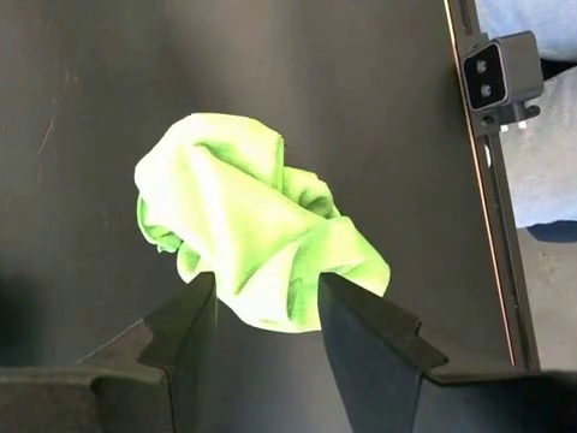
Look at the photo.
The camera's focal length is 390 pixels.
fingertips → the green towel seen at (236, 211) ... 17.6 cm
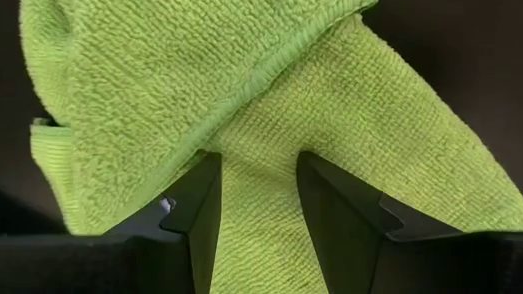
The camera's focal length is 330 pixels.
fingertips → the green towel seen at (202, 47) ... 4.6 cm
